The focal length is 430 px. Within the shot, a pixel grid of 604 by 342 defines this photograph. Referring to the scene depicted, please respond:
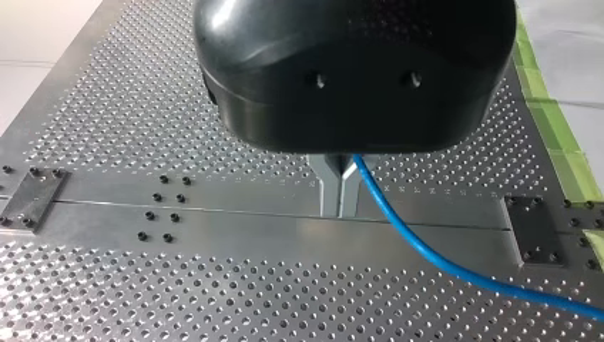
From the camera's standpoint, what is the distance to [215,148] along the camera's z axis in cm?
61.7

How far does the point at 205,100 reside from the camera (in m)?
0.685

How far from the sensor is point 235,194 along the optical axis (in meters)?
0.563

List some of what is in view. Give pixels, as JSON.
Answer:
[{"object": "cable", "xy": [429, 250]}]

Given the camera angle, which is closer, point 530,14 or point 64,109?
point 64,109

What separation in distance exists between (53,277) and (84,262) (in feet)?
0.112

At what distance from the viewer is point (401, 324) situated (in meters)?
0.455

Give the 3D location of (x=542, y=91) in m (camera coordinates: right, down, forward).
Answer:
(0.388, -0.153, 0.716)

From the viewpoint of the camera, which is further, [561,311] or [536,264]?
[536,264]

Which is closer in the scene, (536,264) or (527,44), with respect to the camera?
(536,264)

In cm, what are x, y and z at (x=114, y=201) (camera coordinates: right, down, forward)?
(-24.4, 2.2, 55.2)

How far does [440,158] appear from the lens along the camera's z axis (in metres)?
0.613

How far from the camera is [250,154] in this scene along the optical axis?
612 millimetres

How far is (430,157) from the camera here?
2.013 ft

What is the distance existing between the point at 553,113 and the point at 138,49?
70.3cm

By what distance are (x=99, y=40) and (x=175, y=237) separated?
1.560ft

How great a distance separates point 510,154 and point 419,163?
0.135 m

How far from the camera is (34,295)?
467mm
